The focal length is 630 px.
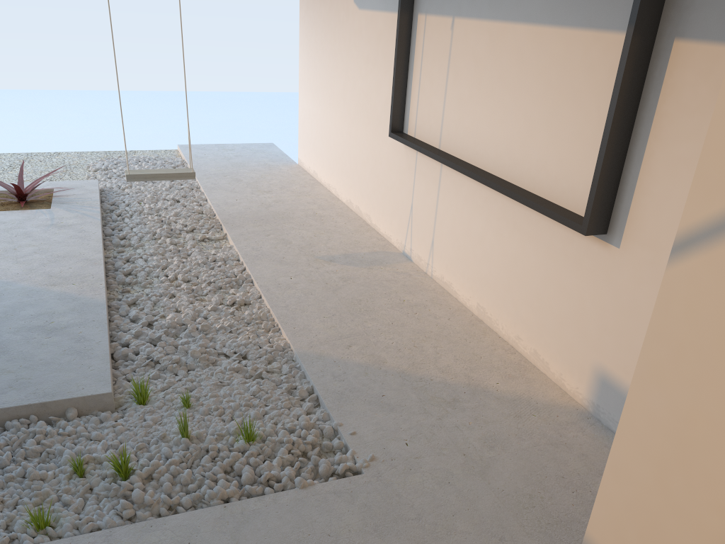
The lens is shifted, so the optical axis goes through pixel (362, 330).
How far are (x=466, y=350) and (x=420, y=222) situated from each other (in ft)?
3.85

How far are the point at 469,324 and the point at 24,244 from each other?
278 centimetres

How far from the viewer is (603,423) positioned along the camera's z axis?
264cm

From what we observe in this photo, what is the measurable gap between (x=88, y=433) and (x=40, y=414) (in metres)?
0.23

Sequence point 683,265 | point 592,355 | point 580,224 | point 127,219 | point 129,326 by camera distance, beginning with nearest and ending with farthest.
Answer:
point 683,265 → point 580,224 → point 592,355 → point 129,326 → point 127,219

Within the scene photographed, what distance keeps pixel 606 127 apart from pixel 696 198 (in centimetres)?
128

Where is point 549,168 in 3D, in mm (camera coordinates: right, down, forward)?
(818, -711, 2731)

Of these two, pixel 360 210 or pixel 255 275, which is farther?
pixel 360 210

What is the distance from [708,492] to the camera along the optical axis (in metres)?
1.19

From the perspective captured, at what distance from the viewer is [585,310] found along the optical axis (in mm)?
2657

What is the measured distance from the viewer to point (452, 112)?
135 inches

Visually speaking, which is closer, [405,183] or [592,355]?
[592,355]

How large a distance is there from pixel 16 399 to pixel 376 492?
1460mm

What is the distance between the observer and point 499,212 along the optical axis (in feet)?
10.4

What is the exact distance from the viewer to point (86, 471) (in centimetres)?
222

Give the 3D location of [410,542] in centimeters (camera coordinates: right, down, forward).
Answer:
(15, 68, 199)

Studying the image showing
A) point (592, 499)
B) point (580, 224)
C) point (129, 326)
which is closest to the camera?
point (592, 499)

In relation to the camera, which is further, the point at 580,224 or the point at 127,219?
the point at 127,219

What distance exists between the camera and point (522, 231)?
2999 millimetres

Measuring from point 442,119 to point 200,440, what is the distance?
225 centimetres

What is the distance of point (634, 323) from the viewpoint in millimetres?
2409

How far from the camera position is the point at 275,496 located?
2.14 m

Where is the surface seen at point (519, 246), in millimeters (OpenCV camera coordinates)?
(762, -413, 3039)
